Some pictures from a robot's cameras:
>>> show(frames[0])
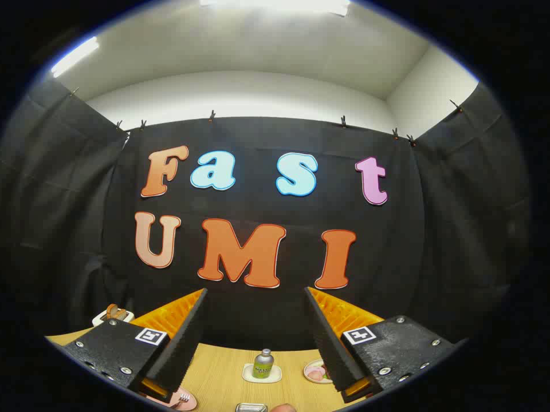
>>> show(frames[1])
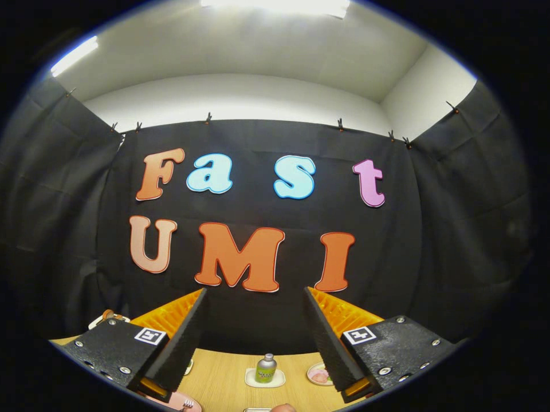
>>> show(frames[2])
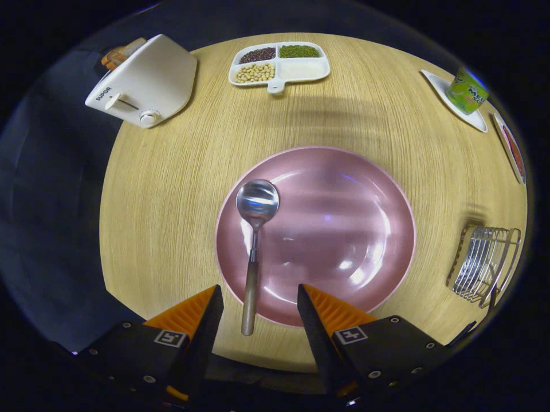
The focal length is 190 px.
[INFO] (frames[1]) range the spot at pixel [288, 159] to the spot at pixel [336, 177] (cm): 23.2
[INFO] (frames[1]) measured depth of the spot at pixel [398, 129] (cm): 167.0
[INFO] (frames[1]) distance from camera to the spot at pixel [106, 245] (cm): 66.2
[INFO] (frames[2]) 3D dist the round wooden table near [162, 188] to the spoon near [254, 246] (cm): 18.7
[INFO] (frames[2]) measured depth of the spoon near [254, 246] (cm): 20.4
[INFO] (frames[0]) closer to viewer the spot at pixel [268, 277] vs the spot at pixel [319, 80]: spot at pixel [268, 277]
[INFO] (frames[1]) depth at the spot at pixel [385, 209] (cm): 76.9
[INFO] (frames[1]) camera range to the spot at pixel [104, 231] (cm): 68.0
